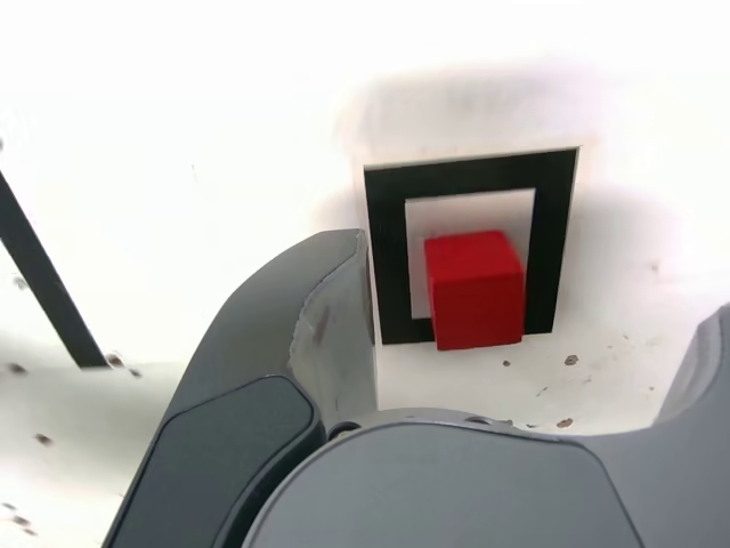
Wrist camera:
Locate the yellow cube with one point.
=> yellow cube not visible
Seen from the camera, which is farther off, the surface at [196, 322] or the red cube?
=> the surface at [196, 322]
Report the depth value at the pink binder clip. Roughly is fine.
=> pink binder clip not found
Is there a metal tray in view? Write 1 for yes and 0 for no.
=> 0
